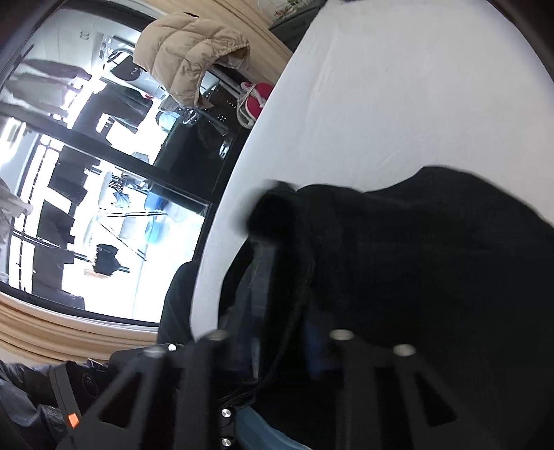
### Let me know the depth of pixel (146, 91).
1388 mm, roughly.

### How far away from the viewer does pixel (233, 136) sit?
That's 1440 mm.

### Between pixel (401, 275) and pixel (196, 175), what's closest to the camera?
pixel (401, 275)

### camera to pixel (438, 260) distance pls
Looks like 120 mm.

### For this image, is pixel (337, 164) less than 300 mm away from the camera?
yes

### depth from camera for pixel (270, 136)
337 mm or so.

